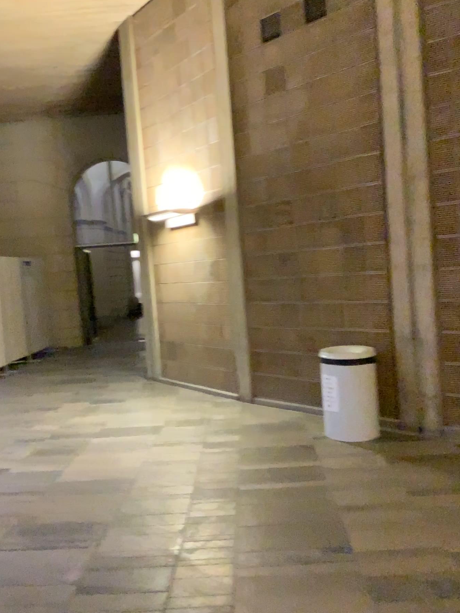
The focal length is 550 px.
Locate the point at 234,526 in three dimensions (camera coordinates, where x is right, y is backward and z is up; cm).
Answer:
(3, -313, -124)

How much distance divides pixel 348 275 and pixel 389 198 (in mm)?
768

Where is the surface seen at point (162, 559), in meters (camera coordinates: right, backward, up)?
(-0.34, -2.84, -1.29)

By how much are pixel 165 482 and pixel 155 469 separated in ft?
0.90

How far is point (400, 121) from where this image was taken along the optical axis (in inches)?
174

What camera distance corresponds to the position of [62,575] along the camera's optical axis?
9.04 ft

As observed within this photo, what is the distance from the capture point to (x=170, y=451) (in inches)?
176

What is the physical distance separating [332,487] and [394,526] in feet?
2.02

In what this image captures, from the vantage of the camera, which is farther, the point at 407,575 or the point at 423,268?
the point at 423,268

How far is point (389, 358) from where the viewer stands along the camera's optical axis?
4734 mm

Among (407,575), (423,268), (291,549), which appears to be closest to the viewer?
(407,575)

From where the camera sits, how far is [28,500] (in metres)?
3.67

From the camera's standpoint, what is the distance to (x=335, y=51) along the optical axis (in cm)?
480

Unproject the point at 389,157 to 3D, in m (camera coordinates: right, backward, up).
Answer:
(1.32, -4.50, 1.23)

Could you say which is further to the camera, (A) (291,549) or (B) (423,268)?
(B) (423,268)

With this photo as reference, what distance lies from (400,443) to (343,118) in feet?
9.11

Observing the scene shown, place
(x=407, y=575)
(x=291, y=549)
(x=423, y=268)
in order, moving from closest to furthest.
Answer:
(x=407, y=575) < (x=291, y=549) < (x=423, y=268)

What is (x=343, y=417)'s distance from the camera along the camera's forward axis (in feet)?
14.8

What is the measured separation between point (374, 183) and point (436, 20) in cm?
130

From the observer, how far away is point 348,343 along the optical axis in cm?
494

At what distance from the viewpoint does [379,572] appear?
2.58 m

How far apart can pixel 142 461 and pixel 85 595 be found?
5.58 feet
